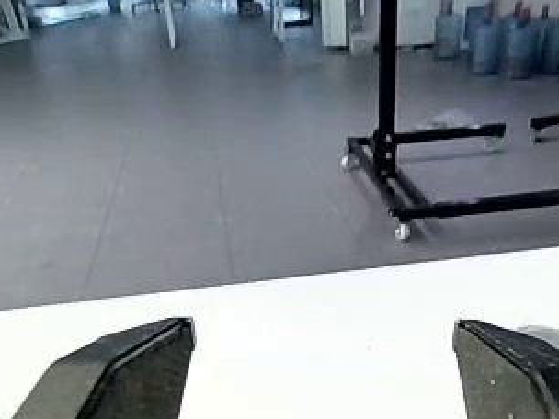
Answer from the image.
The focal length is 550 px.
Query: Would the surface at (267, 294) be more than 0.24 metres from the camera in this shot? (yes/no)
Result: Yes
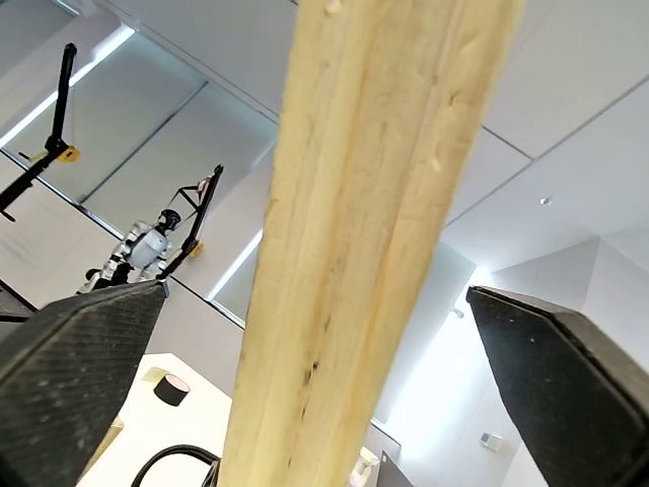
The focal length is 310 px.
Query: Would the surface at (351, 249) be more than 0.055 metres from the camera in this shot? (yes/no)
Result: Yes
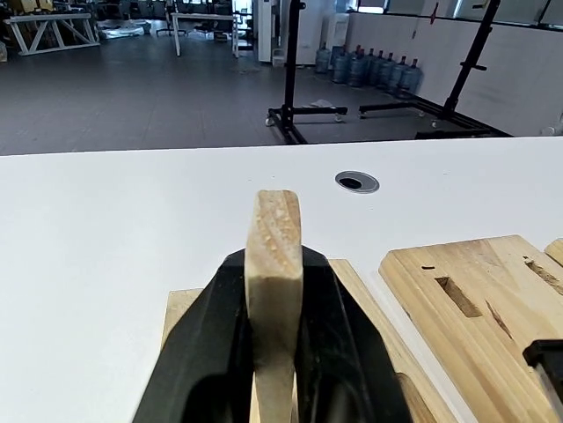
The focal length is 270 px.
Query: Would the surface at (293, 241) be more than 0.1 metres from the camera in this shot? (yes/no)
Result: No
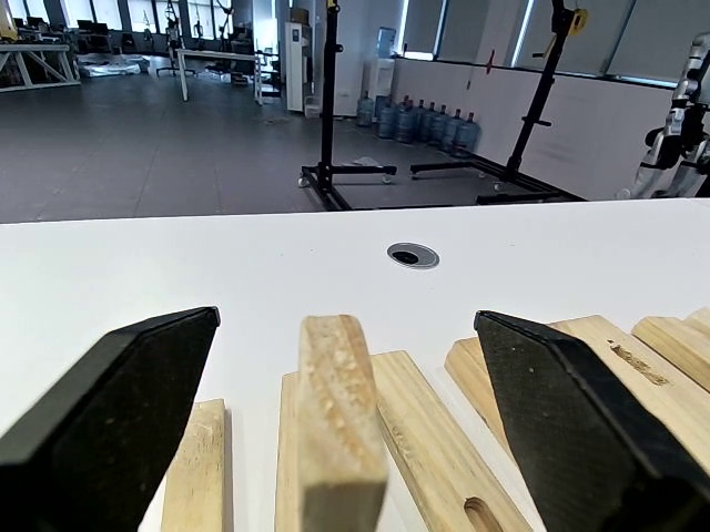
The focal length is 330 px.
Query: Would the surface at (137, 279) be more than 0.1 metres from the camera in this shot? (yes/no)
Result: Yes
